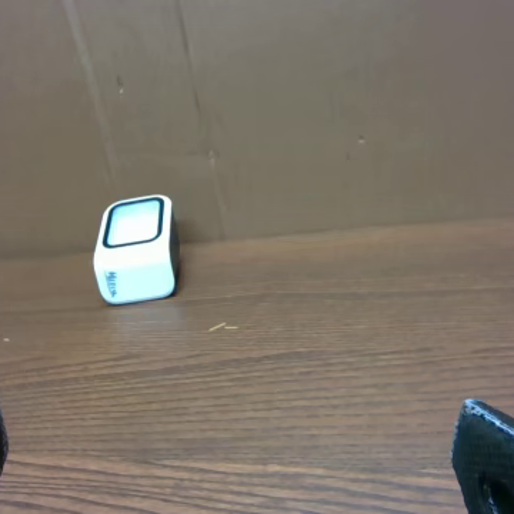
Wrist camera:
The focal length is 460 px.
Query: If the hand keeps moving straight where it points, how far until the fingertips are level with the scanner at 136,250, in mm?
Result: ~405 mm
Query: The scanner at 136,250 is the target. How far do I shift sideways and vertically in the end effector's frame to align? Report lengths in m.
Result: 0.105 m to the left; 0.141 m down
